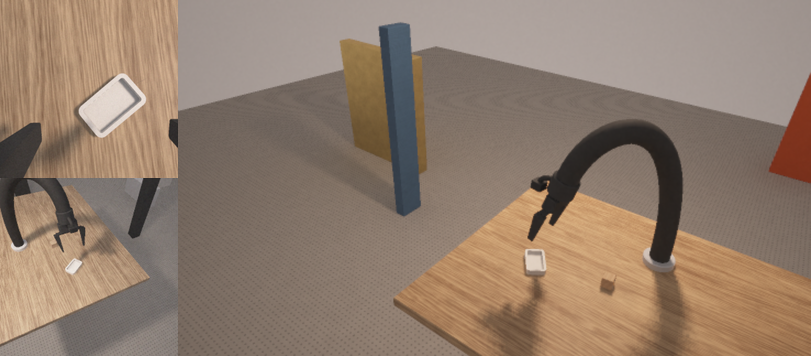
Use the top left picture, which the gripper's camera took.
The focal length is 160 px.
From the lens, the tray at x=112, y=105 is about 9.7 inches away.
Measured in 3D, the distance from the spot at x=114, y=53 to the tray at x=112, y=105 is 3.2 inches.
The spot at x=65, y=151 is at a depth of 9.9 inches.
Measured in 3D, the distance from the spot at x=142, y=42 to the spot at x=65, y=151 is 8.2 inches.
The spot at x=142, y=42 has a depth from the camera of 9.9 inches.
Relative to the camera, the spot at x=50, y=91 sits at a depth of 10.2 inches.
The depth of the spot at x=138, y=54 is 9.9 inches.
